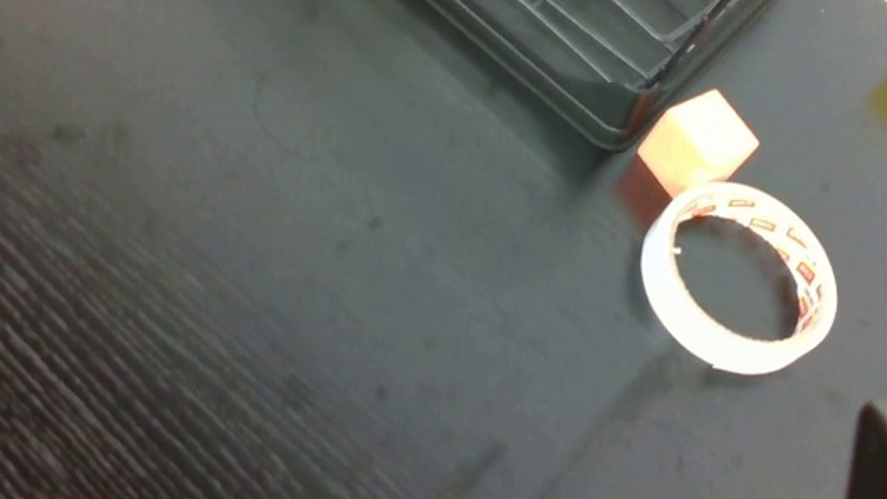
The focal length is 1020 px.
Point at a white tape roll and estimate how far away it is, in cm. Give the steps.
Position in the image: (736, 353)
Endpoints: (667, 208), (810, 350)
Apparent size = √((810 − 667)² + (350 − 208)²) = 202 px
Physical size ≈ 9.4 cm
Depth = focal length × physical size ÷ apparent size = 1020 × 9.4 ÷ 202 = 47.5 cm
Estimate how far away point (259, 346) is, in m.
0.402
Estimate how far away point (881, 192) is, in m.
0.574
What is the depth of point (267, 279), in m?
0.417
